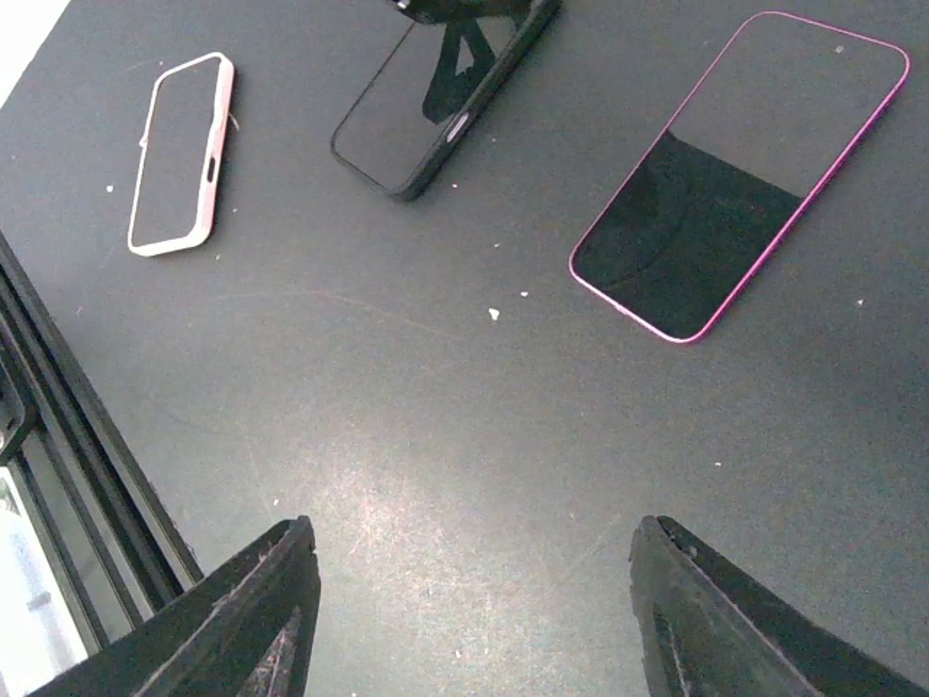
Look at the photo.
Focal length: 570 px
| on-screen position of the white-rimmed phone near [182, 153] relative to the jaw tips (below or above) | above |
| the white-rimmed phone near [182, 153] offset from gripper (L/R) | 210 mm to the left |
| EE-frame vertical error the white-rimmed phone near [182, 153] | 22 mm up |
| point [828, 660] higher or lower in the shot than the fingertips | lower |
